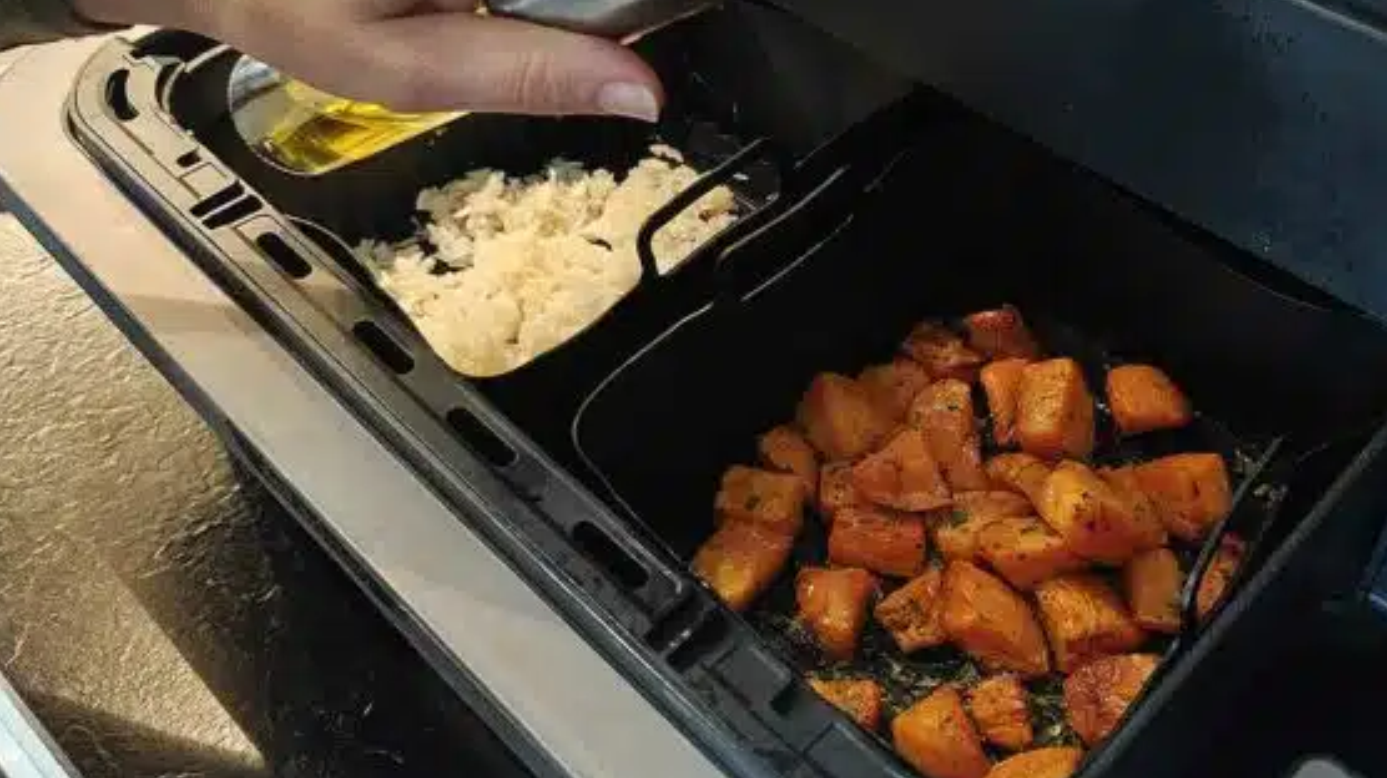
(1) Could you estimate how far the air fryer basket at pixel x=1066, y=280 is from the camera? No need to be exact.
Solution: Approx. 709 millimeters.
(2) how far is it the crumbled white food at pixel x=532, y=253 to the air fryer basket at pixel x=1066, y=280
No need to be exact.
Solution: Approx. 178 millimeters.
(3) Checking: how far is the crumbled white food from my camera right now? No need to be exact.
Solution: Approx. 710 millimeters.
